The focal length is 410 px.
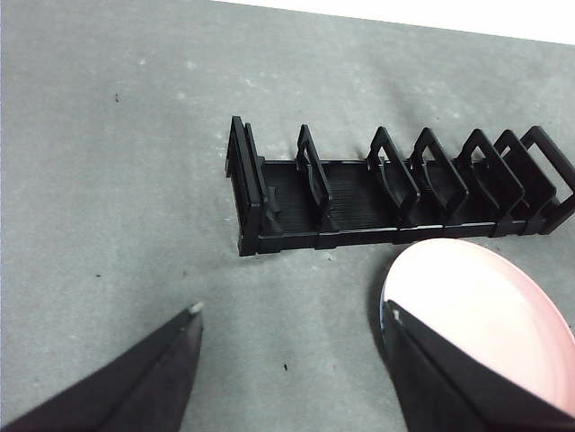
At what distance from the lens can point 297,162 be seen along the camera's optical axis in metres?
0.478

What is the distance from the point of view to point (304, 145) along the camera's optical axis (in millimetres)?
435

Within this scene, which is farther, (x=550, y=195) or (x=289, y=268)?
(x=550, y=195)

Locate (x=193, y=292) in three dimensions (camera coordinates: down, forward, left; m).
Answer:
(0.068, 0.366, 0.090)

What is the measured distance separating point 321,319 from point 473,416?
1.028 feet

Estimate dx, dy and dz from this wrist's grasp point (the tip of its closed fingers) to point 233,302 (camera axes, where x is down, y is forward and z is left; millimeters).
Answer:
(48, 245, 56)

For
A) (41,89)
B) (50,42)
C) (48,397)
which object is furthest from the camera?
(50,42)

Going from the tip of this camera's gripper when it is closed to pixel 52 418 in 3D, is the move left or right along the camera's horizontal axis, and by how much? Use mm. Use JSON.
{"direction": "left", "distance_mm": 42}

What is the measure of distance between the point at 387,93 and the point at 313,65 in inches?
4.92

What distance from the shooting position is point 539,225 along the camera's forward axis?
1.641 feet

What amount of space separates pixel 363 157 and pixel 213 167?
196 mm

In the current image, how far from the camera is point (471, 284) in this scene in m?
0.431

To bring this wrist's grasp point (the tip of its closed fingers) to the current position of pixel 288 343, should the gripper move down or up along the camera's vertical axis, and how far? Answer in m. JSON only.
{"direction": "down", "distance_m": 0.081}

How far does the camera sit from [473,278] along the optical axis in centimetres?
43.4

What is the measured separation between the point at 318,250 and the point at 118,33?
1.420 ft

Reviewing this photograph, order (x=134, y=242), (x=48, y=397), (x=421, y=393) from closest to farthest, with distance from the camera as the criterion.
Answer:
(x=421, y=393)
(x=48, y=397)
(x=134, y=242)

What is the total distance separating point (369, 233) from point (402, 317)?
0.330m

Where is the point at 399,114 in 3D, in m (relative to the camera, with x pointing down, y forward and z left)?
(-0.152, 0.612, -0.157)

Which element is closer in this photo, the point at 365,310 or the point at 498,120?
the point at 365,310

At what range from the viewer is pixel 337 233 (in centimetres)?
41.9

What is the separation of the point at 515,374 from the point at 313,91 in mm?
435

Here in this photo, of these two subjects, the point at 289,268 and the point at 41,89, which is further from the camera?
the point at 41,89

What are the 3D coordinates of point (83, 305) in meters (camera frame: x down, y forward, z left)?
(0.073, 0.338, 0.174)

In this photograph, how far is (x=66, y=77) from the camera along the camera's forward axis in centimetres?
50.3

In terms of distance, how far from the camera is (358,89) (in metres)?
0.630

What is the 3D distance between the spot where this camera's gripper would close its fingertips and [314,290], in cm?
27.6

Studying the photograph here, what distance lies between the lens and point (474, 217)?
1.584 ft
